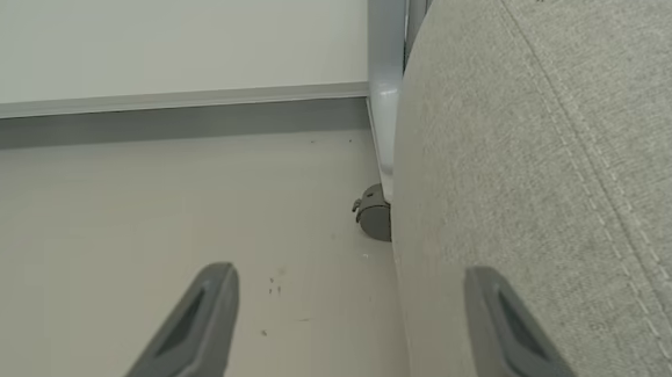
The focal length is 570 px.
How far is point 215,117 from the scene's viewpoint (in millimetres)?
788

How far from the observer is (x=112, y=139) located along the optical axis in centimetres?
76.1

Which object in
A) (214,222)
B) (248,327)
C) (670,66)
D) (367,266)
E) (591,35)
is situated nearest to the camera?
(670,66)

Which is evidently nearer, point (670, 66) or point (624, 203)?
point (624, 203)

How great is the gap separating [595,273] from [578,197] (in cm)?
3.0

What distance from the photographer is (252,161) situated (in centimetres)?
71.4

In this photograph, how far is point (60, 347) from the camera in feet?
1.72

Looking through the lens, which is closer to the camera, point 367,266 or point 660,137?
point 660,137

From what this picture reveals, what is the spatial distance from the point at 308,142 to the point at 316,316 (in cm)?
27.1

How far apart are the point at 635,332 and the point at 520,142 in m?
0.09

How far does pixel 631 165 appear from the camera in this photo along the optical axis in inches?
7.18

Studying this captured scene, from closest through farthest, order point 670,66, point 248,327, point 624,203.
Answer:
point 624,203 < point 670,66 < point 248,327

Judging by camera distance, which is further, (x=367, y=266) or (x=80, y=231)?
(x=80, y=231)

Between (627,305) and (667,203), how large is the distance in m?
0.03

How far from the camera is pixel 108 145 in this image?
0.75 metres

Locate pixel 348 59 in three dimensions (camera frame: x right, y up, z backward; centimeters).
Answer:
(1.4, 15.0, -68.7)

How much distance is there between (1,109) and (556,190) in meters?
0.71

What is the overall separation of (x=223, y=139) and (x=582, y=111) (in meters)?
0.59

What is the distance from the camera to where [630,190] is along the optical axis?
177mm

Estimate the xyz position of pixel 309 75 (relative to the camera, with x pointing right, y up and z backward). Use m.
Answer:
(-0.033, 0.134, -0.698)

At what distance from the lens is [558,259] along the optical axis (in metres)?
0.18

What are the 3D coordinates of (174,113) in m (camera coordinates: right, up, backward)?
(-0.226, 0.103, -0.800)

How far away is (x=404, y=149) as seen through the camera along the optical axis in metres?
0.38
